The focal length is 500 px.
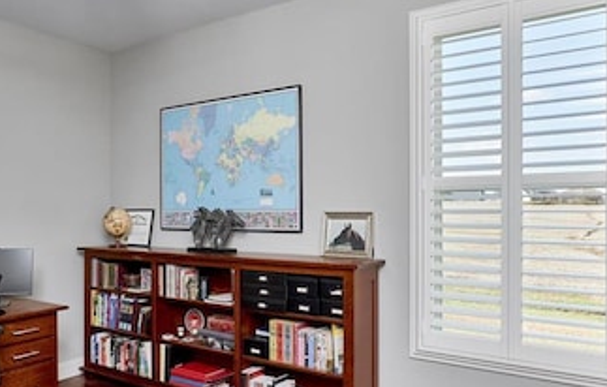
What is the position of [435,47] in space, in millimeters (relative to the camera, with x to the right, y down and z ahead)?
(708, -806, 2996)

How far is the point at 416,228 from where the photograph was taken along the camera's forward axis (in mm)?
2963

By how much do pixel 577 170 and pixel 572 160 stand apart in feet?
0.17

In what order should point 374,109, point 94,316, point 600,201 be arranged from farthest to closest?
point 94,316, point 374,109, point 600,201

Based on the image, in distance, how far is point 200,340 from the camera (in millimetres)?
3354

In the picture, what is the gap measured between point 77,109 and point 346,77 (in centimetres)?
229

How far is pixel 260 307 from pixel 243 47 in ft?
6.06

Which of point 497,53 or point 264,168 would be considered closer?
point 497,53

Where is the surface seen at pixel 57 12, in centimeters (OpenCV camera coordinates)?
(-175, -128, 341)

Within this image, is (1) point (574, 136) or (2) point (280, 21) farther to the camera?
(2) point (280, 21)

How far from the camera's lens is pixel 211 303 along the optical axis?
10.8 feet

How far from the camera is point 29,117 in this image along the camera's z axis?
365 cm

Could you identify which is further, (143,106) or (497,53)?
(143,106)

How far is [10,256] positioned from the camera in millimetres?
3153

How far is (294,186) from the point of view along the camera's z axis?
339cm

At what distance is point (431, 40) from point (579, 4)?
2.26 feet

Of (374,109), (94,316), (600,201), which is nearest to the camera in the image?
(600,201)

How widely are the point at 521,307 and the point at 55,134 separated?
11.3 ft

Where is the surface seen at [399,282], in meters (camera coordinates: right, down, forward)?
(0.54, 0.53, 3.04)

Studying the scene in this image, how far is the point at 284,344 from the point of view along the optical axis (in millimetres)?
3015

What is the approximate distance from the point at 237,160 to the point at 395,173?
45.6 inches

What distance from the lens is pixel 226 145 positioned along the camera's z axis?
144 inches

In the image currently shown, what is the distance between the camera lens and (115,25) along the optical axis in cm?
372
